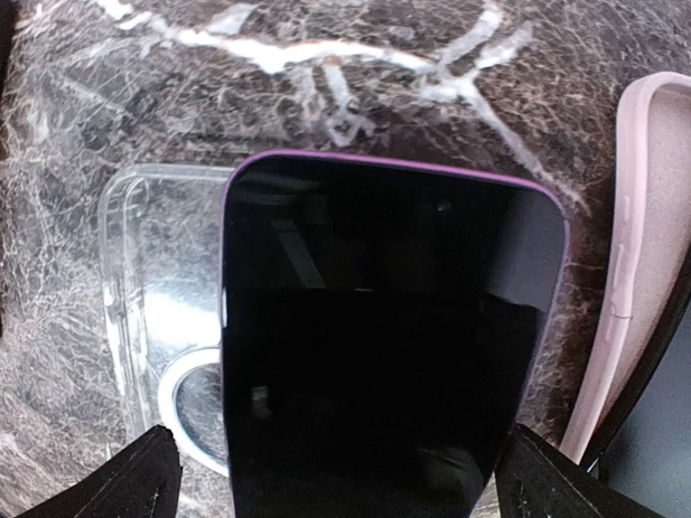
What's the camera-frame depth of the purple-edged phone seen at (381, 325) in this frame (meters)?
0.09

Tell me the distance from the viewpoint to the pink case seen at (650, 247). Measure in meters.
0.08

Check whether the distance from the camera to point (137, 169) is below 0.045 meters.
no

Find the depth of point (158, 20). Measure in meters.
0.08

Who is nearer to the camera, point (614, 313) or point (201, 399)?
point (614, 313)

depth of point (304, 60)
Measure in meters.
0.08

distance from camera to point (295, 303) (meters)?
0.09

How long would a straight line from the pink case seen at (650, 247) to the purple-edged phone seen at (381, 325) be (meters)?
0.07

